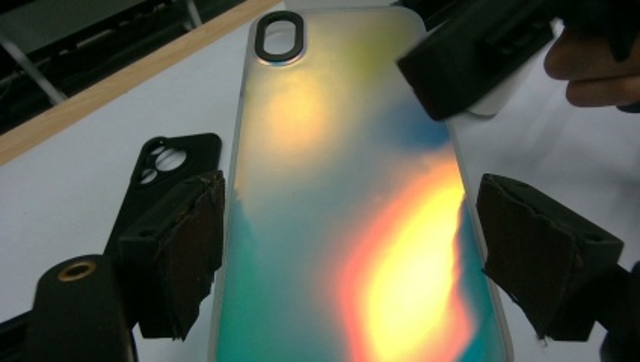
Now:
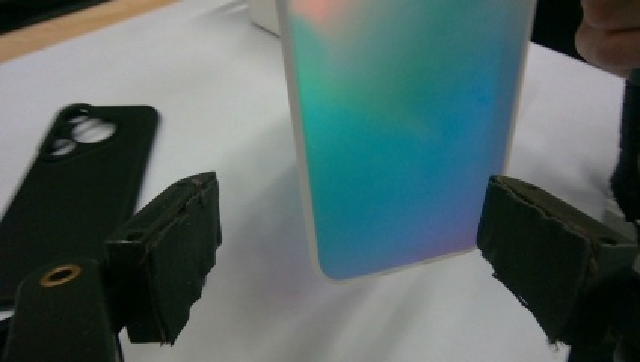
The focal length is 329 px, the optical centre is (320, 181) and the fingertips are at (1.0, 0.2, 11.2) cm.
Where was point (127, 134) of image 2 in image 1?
[196, 161]
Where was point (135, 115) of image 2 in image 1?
[201, 142]
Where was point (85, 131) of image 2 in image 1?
[163, 161]
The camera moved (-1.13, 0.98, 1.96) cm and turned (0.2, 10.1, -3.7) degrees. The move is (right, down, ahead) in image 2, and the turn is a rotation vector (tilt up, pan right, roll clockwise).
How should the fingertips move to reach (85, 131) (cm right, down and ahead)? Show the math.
In image 1: (163, 161)
Lens distortion: small
Corrected for the turn = (163, 161) rotated by (-0.2, -10.1, 3.7) degrees = (86, 147)
Shift in y = 147 - 131 = 16 px
Pixels from centre = 147 - 181 = -34 px
Depth = (focal length * move down - pixels from centre * move ahead) / shift = (329 * 0.98 - (-34) * 1.96) / 16 = (322.42 - (-66.64)) / 16 = 389.06 / 16 = 24.3 cm
Right of the camera ~ -17.6 cm
Down from the camera ~ -3.7 cm
Offset = (right, down, depth) - fingertips = (-17.6, -3.7, 24.3) - (1.0, 0.2, 11.2) = (-18.6, -3.9, 13.1) cm
Would the fingertips close on that exact spot? no
